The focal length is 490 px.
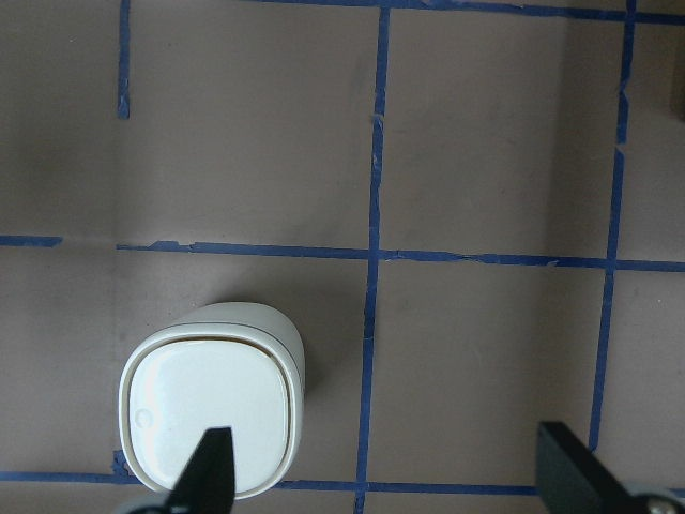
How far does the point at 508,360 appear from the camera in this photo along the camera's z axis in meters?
0.493

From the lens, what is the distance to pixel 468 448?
1.640 feet

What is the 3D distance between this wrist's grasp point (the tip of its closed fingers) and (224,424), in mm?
227

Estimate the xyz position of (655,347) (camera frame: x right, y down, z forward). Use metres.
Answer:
(0.308, 0.094, 0.495)

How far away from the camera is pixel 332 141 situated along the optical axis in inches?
18.52

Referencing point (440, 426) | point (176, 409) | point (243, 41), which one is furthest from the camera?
point (440, 426)

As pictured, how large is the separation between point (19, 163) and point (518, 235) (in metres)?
0.484

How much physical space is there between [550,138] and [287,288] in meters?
0.292

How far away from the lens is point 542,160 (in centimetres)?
47.6

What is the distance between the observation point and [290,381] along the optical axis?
1.164ft

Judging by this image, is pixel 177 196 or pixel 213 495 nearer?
pixel 213 495

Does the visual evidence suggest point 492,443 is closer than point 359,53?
No

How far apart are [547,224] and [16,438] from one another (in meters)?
0.567

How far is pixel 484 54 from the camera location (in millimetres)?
466

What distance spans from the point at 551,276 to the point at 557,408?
134mm

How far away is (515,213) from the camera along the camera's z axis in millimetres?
480

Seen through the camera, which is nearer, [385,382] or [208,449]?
[208,449]

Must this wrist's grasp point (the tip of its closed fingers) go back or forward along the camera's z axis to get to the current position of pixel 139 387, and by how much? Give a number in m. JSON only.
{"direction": "forward", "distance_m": 0.190}

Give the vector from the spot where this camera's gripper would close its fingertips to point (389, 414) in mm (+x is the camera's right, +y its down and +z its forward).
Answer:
(29, 101, 336)

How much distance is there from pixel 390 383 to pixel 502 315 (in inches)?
5.13

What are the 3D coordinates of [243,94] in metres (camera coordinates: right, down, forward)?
(-0.099, -0.149, 0.465)

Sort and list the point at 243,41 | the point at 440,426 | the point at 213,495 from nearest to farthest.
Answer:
1. the point at 213,495
2. the point at 243,41
3. the point at 440,426

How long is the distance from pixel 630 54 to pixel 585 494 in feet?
1.580

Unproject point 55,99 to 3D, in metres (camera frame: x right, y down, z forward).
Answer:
(-0.276, -0.146, 0.463)

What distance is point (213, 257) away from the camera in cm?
47.8

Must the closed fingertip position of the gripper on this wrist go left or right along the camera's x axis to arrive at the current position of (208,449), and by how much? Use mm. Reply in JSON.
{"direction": "left", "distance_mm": 48}

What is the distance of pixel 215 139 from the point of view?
46.8cm
